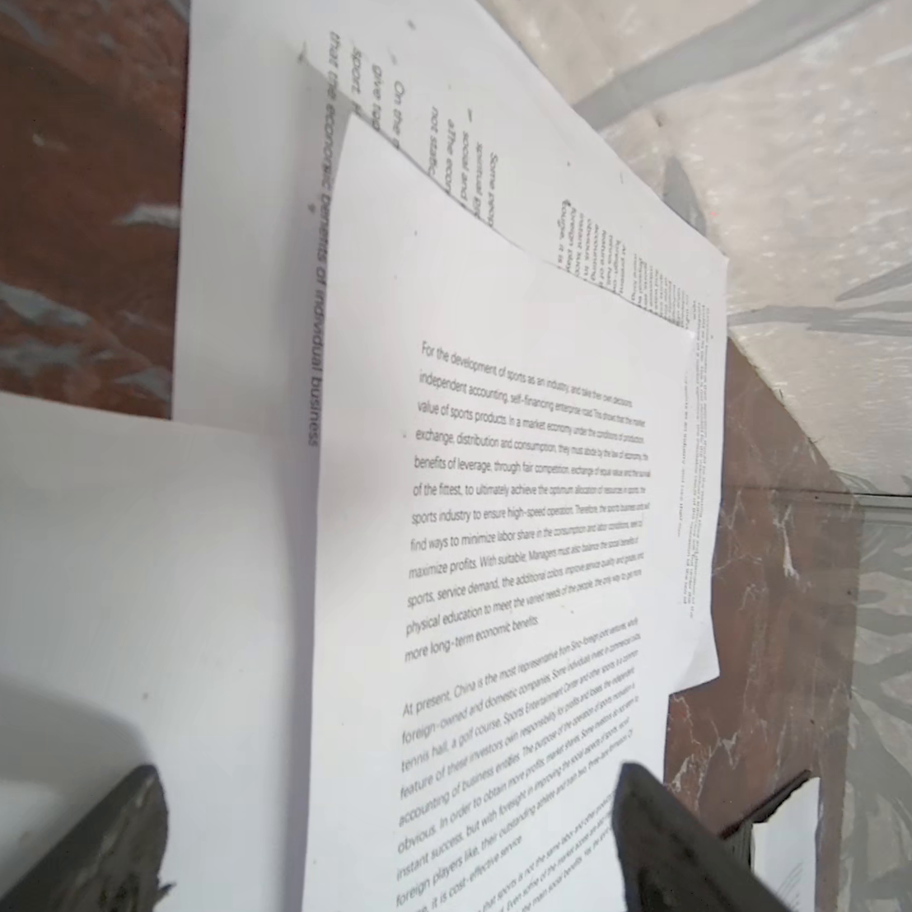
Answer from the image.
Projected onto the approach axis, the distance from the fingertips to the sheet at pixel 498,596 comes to 0.069 m.
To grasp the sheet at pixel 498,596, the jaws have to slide right.
